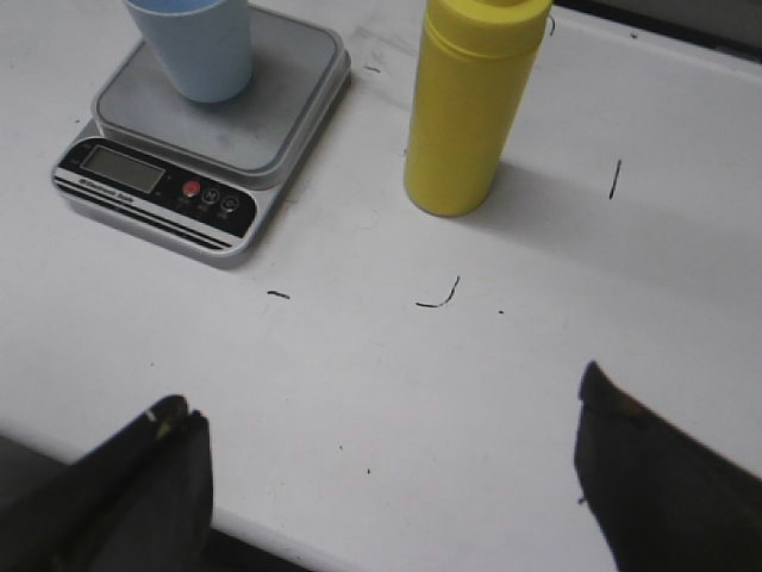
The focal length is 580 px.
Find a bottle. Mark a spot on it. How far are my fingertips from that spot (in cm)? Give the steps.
Where the fingertips would meet: at (392, 433), depth ≈ 11.7 cm
Bottle: at (480, 44), depth ≈ 28.2 cm
Forward = object depth − fingertip depth = 28.2 − 11.7 = 16.5 cm
Right of the fingertips ≈ 4.6 cm
Down from the fingertips ≈ -14.0 cm
Total distance = √(forward² + right² + down²) = √(16.5² + 4.6² + (-14.0)²) = 22.1 cm
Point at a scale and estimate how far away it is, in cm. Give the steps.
Location: (188, 175)
Edges: (118, 69), (293, 173)
Size in the image = √((293 − 118)² + (173 − 69)²) = 204 px
True size ≈ 14.7 cm
Distance = focal length × true size / size in the image = 580 × 14.7 / 204 = 41.8 cm
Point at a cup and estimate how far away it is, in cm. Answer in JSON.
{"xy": [199, 41], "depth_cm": 34.8}
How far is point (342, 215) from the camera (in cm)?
41.6
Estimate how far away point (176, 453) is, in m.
0.100
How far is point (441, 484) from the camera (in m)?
0.333
